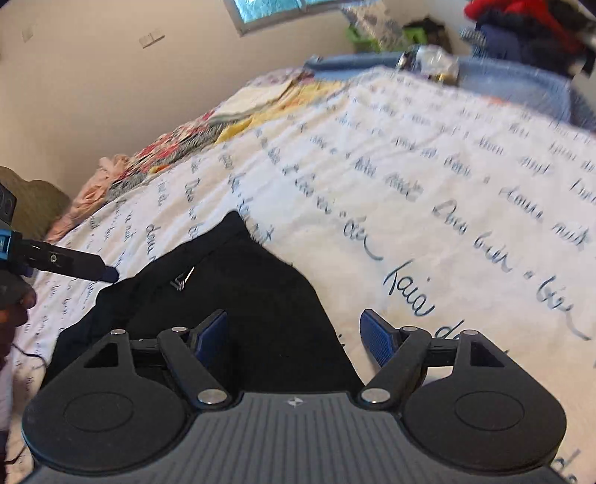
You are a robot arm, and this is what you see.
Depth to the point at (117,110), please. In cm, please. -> The depth is 145.0 cm.
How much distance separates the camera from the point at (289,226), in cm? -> Somewhere near 24.3 cm.
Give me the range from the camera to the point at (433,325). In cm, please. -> Approximately 13.6 cm.
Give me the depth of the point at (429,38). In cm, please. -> 154.7 cm, roughly.
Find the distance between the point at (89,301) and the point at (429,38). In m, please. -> Looks like 2.550 m.
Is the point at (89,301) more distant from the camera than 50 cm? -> no
